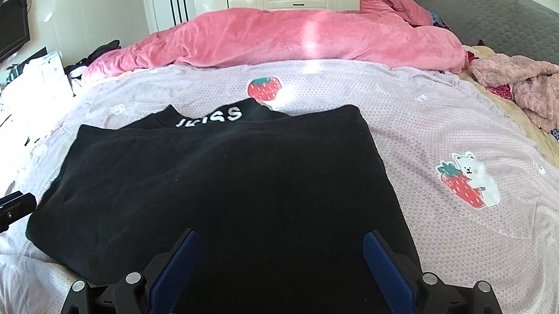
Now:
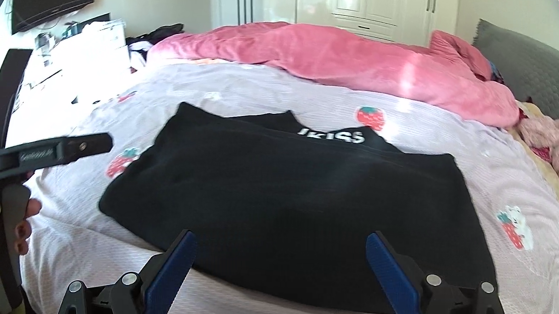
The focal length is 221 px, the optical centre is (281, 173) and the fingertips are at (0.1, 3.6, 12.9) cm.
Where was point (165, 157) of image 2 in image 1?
[63, 181]
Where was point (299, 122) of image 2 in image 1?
[180, 114]
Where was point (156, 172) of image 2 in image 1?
[58, 196]
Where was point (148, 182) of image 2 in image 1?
[53, 206]
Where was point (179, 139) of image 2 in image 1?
[76, 161]
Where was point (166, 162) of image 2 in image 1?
[63, 185]
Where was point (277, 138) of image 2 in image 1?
[152, 136]
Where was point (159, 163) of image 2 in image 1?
[59, 187]
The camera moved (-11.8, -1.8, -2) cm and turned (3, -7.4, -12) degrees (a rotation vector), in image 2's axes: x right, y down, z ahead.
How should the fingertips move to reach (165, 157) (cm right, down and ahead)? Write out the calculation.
In image 1: (63, 181)
Lens distortion: too large to triangulate
Depth by eye ≈ 24.2 cm
Right of the camera ≈ -14.2 cm
Down from the camera ≈ -2.0 cm
From the fingertips = (right, down, depth) − fingertips = (-14.2, -2.0, 24.2) − (0.1, 3.6, 12.9) = (-14.3, -5.6, 11.3) cm
Would closing now pinch that exact spot? no
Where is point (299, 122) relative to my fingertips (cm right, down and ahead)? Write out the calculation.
In image 1: (180, 114)
Lens distortion: too large to triangulate
Depth by eye ≈ 33.1 cm
Right of the camera = (x − centre x) × depth ÷ focal length = (299 − 281) × 33.1 ÷ 221 = 2.7 cm
Down from the camera = (y − centre y) × depth ÷ focal length = (122 − 173) × 33.1 ÷ 221 = -7.6 cm
From the fingertips = (right, down, depth) − fingertips = (2.7, -7.6, 33.1) − (0.1, 3.6, 12.9) = (2.6, -11.2, 20.2) cm
Would closing now pinch that exact spot? no
